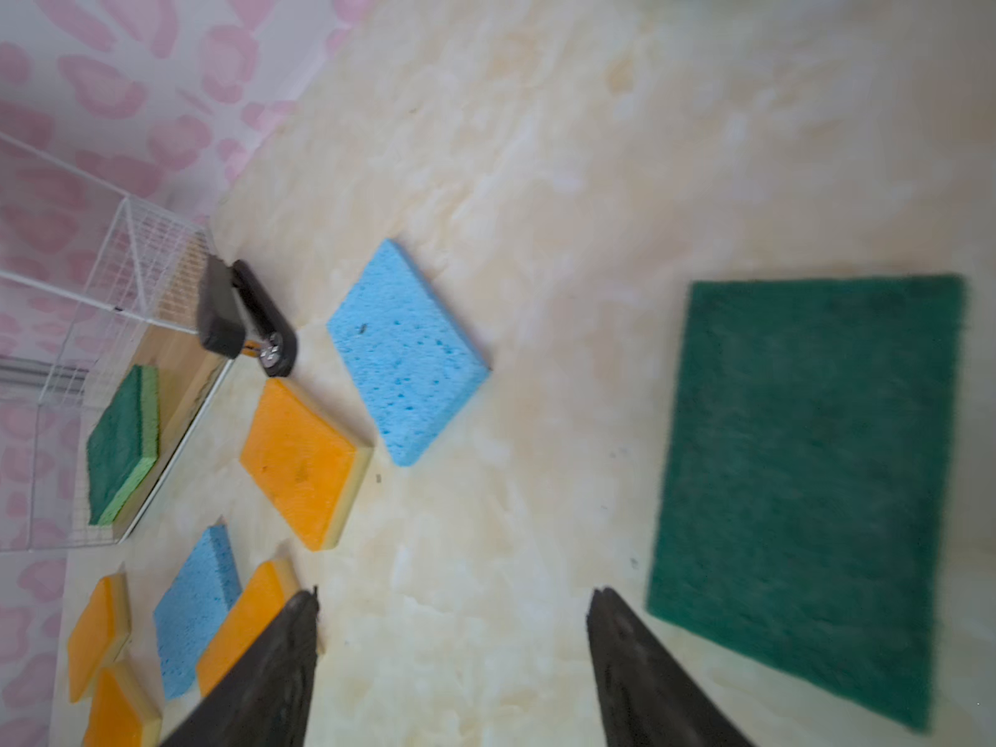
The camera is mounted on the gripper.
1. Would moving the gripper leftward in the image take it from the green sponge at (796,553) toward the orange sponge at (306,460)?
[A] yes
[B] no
[A] yes
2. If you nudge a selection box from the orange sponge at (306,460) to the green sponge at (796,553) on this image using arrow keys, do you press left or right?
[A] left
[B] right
[B] right
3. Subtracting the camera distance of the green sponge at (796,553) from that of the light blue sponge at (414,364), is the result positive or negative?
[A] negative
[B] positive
[B] positive
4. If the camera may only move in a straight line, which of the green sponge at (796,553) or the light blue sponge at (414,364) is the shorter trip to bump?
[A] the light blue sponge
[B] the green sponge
[B] the green sponge
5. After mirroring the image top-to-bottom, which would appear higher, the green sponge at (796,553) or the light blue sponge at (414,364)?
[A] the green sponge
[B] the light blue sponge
[A] the green sponge
